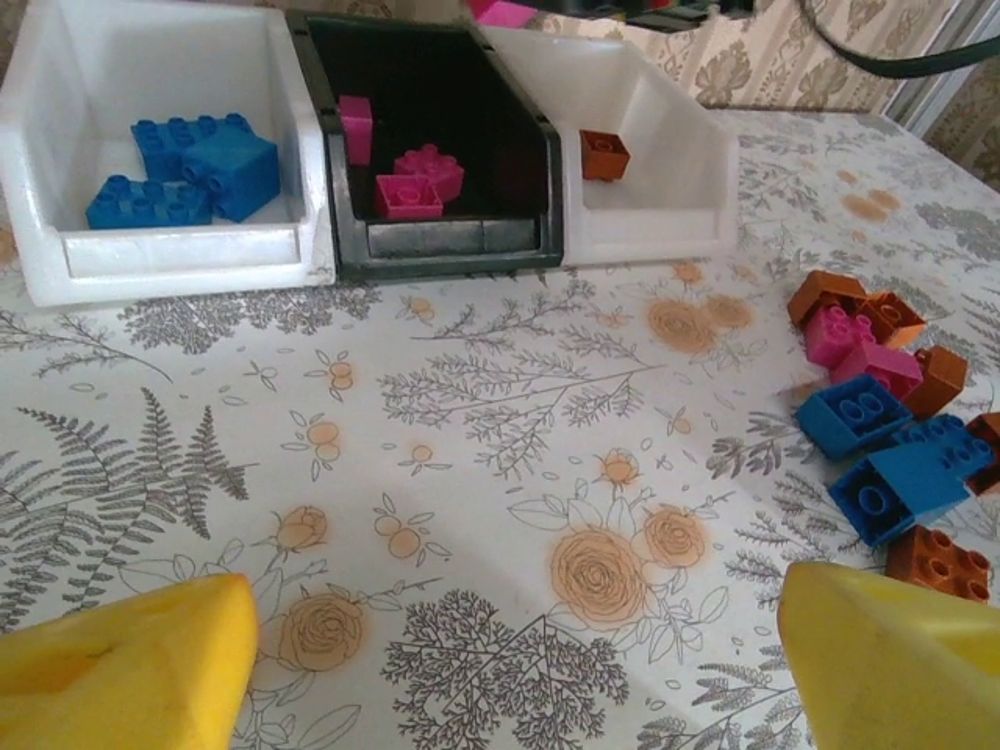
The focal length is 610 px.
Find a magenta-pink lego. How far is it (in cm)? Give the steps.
Pixel: (428, 163)
Opposite edges: (405, 153), (461, 187)
Size in pixels = √((461 − 405)² + (187 − 153)²) = 66 px
Physical size ≈ 4.0 cm
Distance = focal length × physical size / size in pixels = 610 × 4.0 / 66 = 37.0 cm
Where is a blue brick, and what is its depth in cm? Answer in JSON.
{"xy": [127, 203], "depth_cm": 29.9}
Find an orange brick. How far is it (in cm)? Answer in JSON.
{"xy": [925, 558], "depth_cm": 25.6}
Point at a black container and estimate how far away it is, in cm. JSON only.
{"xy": [435, 82], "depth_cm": 40.4}
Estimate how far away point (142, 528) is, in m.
0.218
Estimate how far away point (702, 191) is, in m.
0.381
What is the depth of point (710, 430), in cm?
30.9
